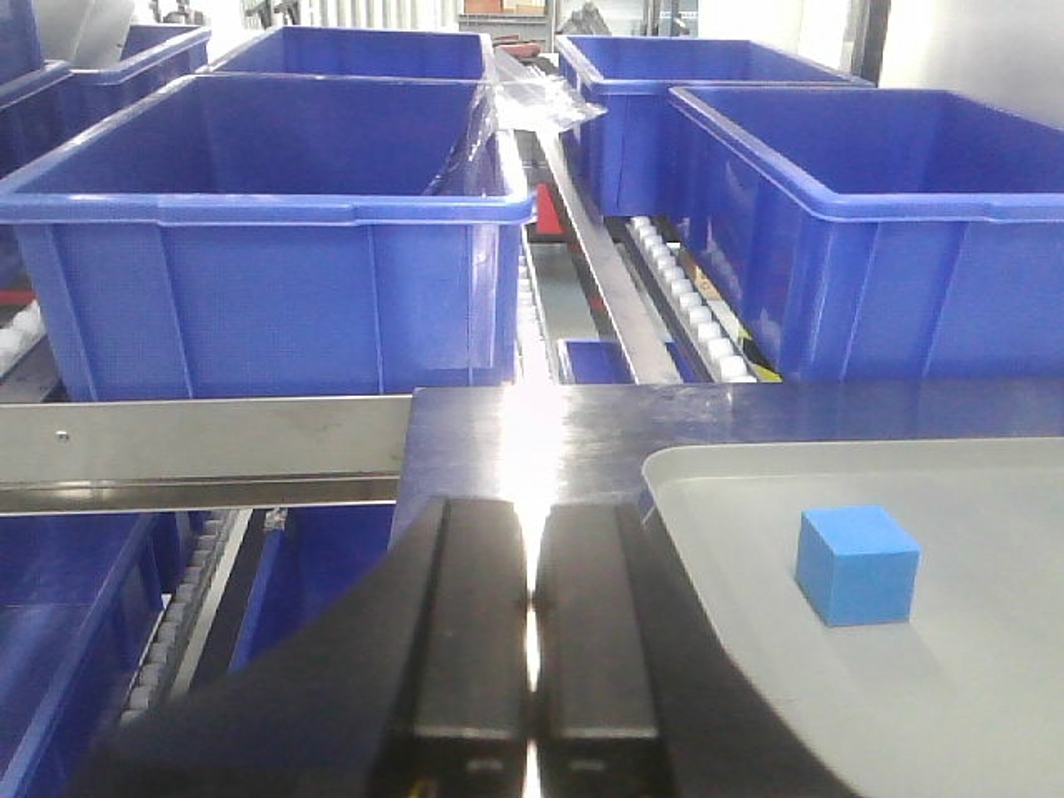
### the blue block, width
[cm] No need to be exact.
5 centimetres

